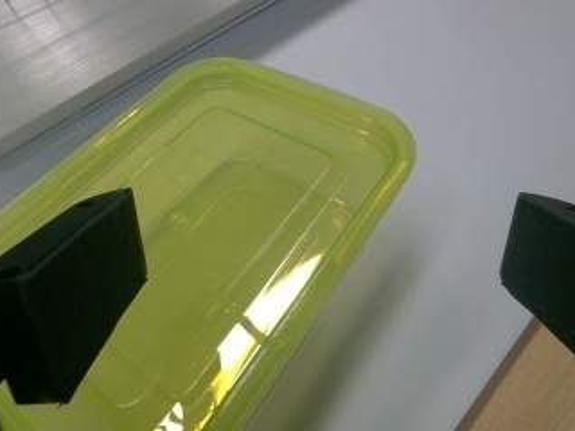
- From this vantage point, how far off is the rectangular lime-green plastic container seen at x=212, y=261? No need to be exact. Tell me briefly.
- 174 mm.
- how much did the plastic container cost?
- can't tell from a photo
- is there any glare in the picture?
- yes, bright light is reflecting off the shiny plastic near the bottom of the photo.
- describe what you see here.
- a see-through yellow-green plastic container with rounded corners sits on a pale, plain surface between two dark gripper fingers. there's a greyish surface in the top left corner and a bit of wood-coloured surface at the bottom right.
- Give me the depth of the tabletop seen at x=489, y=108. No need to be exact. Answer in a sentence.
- That's 211 mm.
